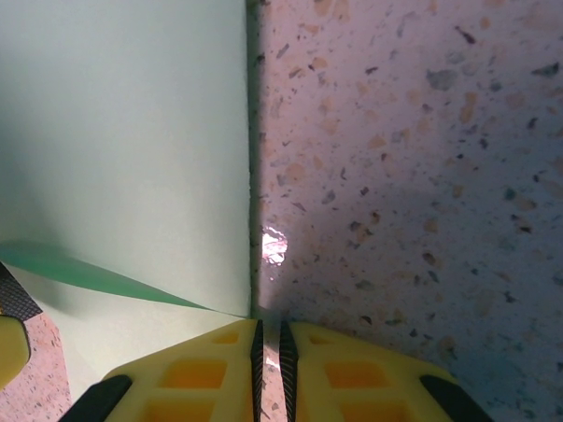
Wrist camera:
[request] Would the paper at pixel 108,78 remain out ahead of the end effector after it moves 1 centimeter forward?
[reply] yep
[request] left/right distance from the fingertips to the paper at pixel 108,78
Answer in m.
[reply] left by 0.042 meters
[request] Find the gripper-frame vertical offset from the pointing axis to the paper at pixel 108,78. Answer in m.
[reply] up by 0.059 meters
